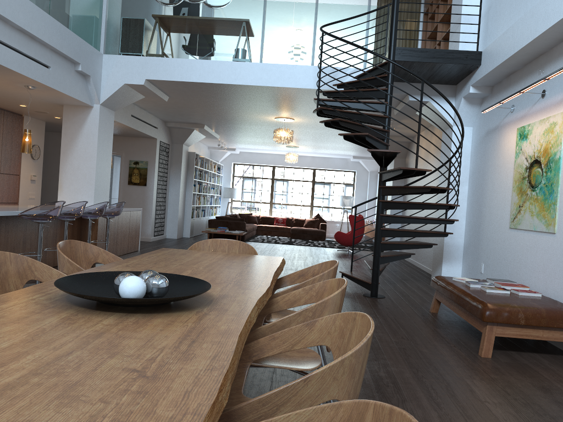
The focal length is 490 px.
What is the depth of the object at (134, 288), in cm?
183.6
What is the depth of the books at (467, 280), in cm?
535.7
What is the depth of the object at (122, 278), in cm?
192.5
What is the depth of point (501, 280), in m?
5.353
